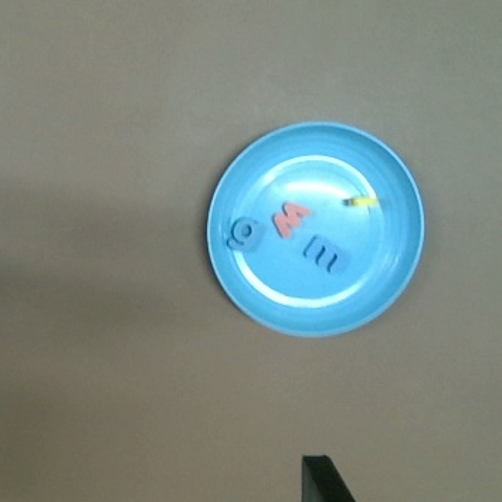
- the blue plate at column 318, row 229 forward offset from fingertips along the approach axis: 0.364 m
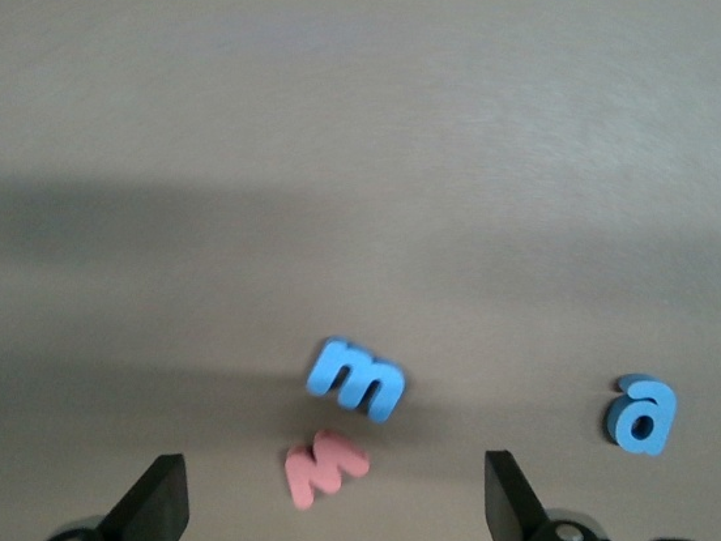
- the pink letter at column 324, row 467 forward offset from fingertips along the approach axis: 0.045 m
